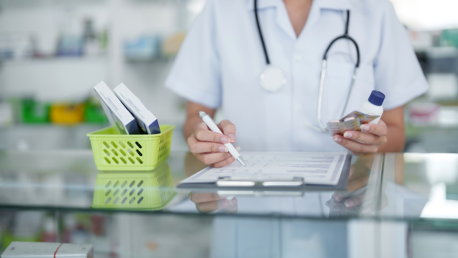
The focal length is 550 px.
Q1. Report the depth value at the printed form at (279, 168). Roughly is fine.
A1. 0.84 meters

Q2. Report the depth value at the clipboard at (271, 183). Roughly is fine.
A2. 0.73 meters

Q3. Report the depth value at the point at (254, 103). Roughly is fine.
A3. 1.26 meters

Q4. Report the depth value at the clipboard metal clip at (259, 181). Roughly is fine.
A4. 0.74 meters

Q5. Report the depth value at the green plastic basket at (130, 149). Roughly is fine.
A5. 0.88 meters

